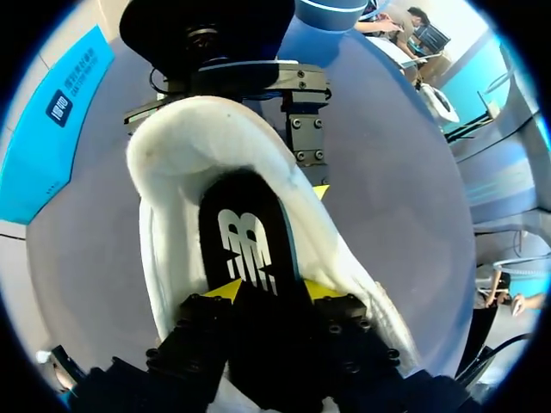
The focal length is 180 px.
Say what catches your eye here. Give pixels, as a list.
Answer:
- black insole (245, 216)

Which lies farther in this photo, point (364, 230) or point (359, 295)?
point (364, 230)

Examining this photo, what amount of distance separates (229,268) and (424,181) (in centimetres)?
25.5

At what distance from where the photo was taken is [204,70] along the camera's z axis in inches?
2.77

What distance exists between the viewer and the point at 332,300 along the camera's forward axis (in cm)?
7.8

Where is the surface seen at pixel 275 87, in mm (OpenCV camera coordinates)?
(1, -65, 80)

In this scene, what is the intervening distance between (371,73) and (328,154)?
0.725ft

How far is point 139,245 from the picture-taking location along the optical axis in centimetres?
13.6

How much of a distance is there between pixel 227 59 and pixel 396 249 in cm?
21.9

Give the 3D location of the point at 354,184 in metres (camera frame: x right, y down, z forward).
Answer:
(0.080, -0.026, 0.168)

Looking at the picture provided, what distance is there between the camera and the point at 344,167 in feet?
0.559

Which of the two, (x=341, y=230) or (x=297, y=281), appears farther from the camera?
(x=341, y=230)

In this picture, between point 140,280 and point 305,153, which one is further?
point 140,280

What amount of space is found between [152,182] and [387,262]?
0.201m

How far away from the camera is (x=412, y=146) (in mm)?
192

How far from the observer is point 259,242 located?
10.6cm

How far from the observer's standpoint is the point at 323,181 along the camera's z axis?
0.105 m

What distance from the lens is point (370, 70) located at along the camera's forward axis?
217 mm
